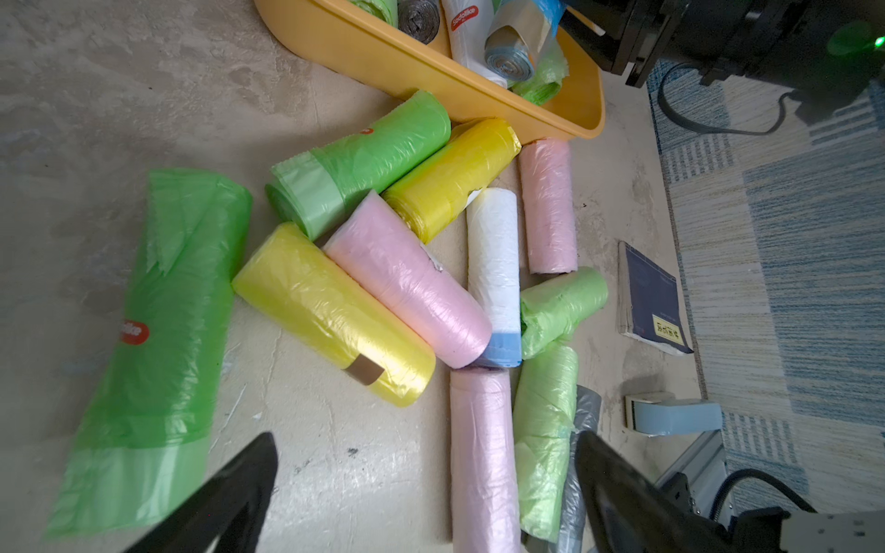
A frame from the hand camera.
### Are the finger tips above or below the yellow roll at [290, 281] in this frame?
below

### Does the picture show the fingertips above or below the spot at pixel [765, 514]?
above

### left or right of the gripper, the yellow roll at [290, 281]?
left

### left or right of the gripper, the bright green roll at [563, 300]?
right

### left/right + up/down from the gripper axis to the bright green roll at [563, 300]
right 5.0 inches / down 2.6 inches

